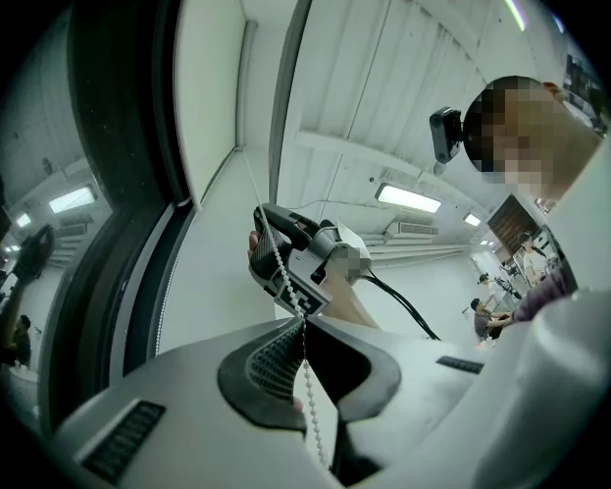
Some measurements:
### Camera-to-spot at [277, 166] range in m? Tell me briefly.
Looks like 1.25 metres.

### What's the distance from my viewpoint to the spot at [437, 245] in m? Tell me briefly.
It's roughly 2.49 metres from the lens.

### From the spot at [369, 241], how far is the spot at [437, 245] in m? Tell me briefly.
Approximately 1.79 metres.

